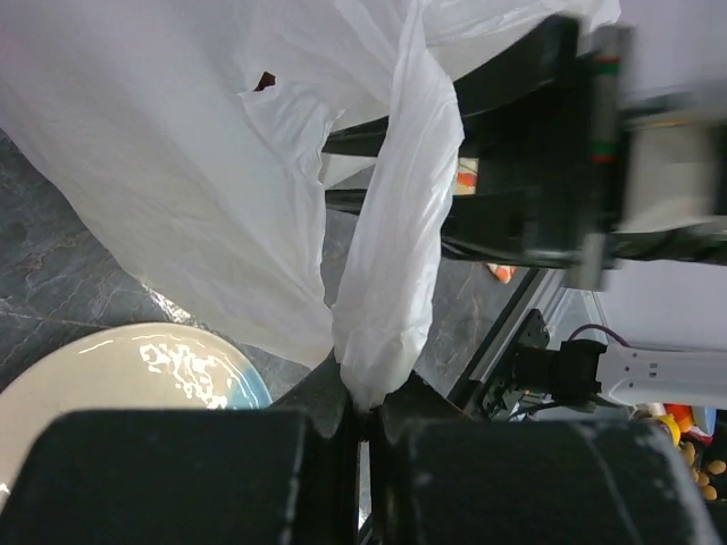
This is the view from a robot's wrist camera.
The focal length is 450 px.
Query: Is the surface at (602, 319) nearer the camera than the bag handle seen at (386, 261) is?
Options: Yes | No
Result: No
Query: Is the surface at (532, 74) nearer the camera than the surface at (527, 312) is?
Options: Yes | No
Result: Yes
Query: Is the surface at (299, 326) nearer the camera than the surface at (495, 242) is?
Options: Yes | No
Result: No
Query: distance camera the surface at (471, 81)
Options: 0.039 meters | 0.162 meters | 0.019 meters | 0.080 meters
Result: 0.162 meters
Query: What distance is the surface at (548, 142) from the camera at?
Options: 0.035 meters | 0.071 meters | 0.145 meters
Result: 0.145 meters
Query: Kindly provide the distance between the surface at (532, 74) and the bag handle seen at (386, 261).
Options: 0.336 meters | 0.216 meters | 0.138 meters | 0.089 meters
Result: 0.089 meters
